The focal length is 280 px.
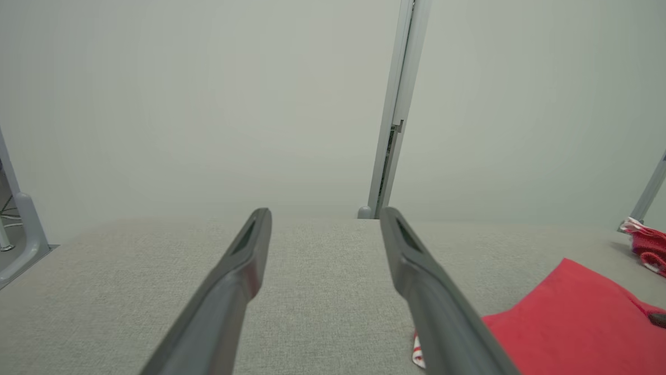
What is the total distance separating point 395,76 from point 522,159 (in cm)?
47.4

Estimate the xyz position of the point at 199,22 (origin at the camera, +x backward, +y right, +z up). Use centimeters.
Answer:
(-58.0, -29.4, 36.3)

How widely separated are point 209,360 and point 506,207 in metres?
1.010

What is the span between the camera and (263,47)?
0.619m

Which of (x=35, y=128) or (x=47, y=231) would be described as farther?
(x=47, y=231)

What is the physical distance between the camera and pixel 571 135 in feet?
2.612

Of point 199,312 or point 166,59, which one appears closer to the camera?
point 199,312

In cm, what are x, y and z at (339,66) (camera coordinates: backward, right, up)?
(-65.8, 1.5, 29.4)

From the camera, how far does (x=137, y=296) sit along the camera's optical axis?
0.272 m

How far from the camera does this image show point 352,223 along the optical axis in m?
0.456

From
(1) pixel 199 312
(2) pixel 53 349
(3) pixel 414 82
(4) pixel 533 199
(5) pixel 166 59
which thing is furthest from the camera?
(4) pixel 533 199

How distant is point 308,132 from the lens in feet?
2.338

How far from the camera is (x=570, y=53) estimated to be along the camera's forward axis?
2.296 ft

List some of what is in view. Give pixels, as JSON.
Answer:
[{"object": "garment", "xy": [578, 324]}]

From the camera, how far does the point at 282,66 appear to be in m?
0.641

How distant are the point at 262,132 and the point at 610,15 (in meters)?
0.965

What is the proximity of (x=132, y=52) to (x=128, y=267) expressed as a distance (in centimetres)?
52.2

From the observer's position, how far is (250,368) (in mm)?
215
